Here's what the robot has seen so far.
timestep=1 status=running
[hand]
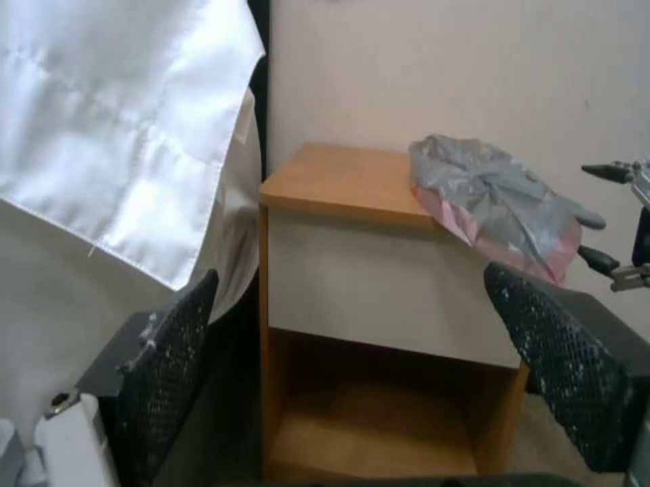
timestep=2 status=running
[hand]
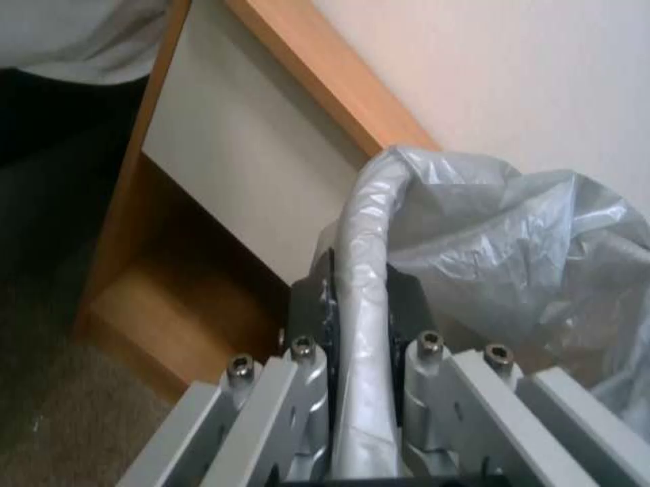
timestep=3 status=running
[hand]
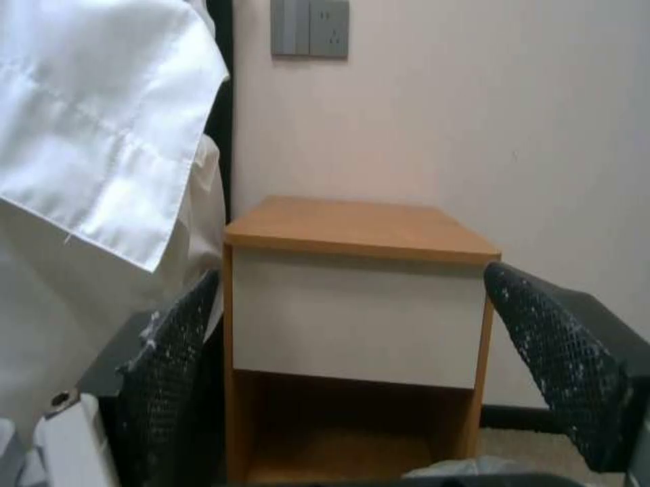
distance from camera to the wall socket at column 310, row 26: 72.0 cm
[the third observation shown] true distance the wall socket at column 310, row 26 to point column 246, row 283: 47.7 cm
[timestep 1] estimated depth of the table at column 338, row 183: 49.0 cm
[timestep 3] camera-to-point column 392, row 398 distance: 82.8 cm
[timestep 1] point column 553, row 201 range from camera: 37.2 cm
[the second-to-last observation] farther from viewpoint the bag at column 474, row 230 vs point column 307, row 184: Point column 307, row 184
